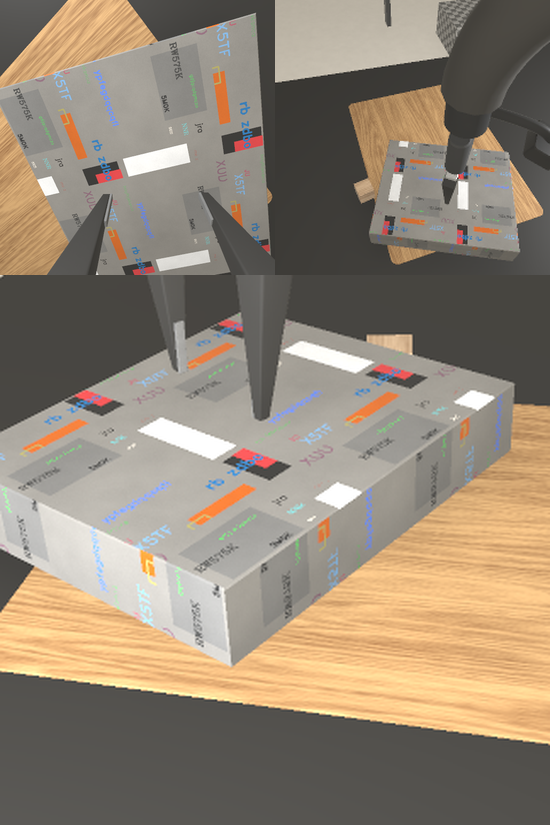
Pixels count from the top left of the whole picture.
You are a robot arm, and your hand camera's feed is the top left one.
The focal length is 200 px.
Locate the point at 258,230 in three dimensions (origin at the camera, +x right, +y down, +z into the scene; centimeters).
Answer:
(11.4, 8.7, 18.5)

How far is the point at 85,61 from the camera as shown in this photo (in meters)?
0.176

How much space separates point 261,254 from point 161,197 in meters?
0.088

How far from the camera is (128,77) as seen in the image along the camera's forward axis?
0.140 m

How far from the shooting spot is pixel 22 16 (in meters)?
0.166

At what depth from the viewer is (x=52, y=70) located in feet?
0.589

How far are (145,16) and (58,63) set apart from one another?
86mm

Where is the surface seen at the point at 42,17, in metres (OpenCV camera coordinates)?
(-0.080, -0.101, 0.166)

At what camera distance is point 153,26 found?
16.8cm

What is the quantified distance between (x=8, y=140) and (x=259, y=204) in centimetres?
24.9

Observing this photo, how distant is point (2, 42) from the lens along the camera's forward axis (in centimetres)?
17.4

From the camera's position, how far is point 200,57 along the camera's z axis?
0.135 metres

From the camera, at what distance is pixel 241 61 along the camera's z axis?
0.135 metres

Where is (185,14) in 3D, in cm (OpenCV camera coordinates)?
(4.0, -10.3, 16.4)

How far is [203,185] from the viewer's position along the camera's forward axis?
16.9 cm

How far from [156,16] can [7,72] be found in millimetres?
141
